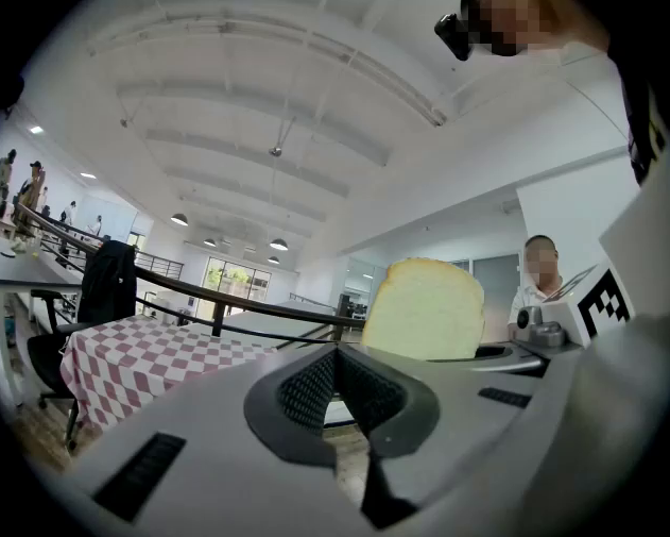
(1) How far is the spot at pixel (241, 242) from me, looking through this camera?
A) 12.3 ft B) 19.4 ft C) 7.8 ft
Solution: B) 19.4 ft
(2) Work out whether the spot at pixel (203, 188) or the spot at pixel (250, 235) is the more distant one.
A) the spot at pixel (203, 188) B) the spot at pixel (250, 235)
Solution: B) the spot at pixel (250, 235)
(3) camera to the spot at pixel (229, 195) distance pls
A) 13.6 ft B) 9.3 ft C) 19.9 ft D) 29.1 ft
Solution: A) 13.6 ft
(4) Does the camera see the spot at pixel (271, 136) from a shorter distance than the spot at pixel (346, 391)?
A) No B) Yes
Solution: A) No
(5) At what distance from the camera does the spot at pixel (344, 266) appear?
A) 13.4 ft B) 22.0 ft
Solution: A) 13.4 ft
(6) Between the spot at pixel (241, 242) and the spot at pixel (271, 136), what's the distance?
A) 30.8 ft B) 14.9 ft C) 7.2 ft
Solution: B) 14.9 ft
